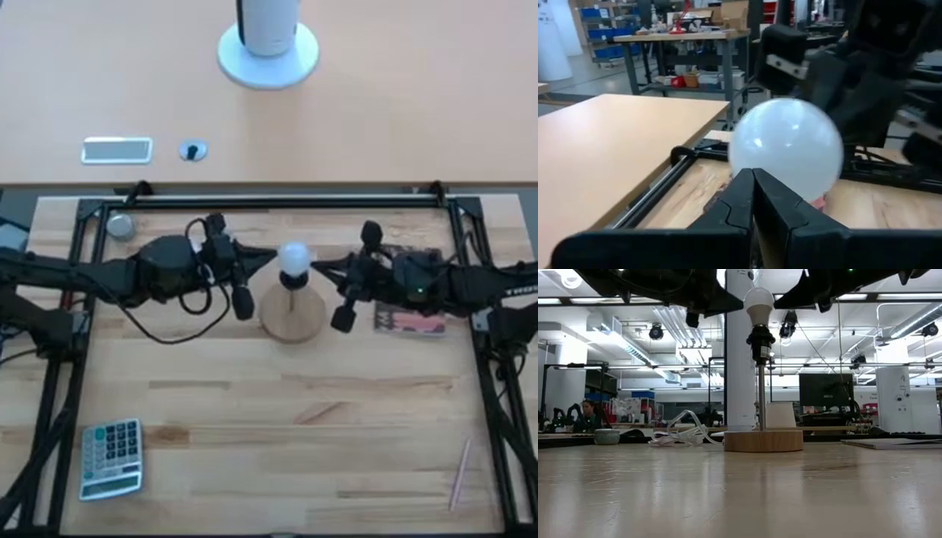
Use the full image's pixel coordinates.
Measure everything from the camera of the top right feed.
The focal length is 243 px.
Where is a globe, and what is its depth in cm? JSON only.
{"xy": [788, 146], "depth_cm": 11.2}
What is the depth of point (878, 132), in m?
0.186
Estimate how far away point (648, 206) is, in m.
0.488
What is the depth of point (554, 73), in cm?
453.9
